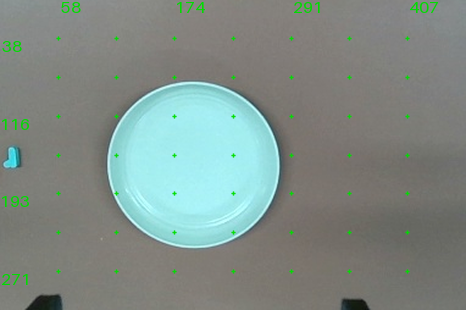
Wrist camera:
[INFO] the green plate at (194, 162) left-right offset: 4cm left
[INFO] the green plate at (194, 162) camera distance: 57cm
